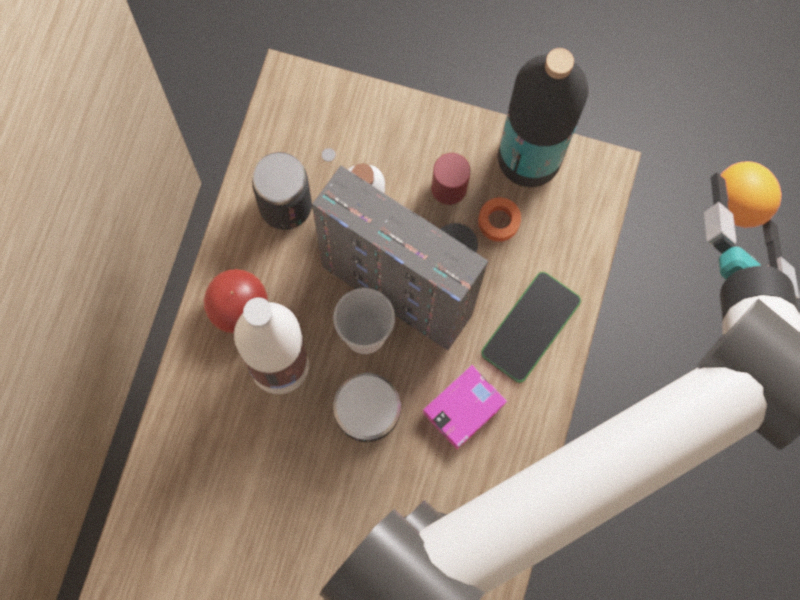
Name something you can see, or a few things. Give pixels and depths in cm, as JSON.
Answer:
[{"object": "jar", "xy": [282, 191], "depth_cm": 162.6}]

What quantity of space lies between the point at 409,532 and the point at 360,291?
0.537 metres

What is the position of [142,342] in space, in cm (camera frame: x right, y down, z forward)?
(-48.6, 8.0, 245.9)

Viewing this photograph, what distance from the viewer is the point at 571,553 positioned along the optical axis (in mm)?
2400

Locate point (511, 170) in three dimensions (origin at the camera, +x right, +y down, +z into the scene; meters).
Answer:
(0.147, -0.171, 1.723)

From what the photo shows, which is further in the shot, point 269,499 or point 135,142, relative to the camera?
point 135,142

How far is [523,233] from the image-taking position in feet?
5.710

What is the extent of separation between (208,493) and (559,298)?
0.519m

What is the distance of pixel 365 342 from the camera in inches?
66.84

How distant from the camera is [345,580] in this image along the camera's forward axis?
110.7 centimetres

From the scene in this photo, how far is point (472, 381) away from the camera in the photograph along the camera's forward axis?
1.663m

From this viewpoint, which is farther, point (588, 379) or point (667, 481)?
point (588, 379)

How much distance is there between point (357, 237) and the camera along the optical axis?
1469 millimetres

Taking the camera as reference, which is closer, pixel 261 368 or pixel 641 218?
pixel 261 368

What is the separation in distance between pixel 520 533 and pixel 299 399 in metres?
0.600

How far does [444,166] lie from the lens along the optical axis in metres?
1.685

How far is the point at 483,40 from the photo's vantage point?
264.3 cm

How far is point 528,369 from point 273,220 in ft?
1.259
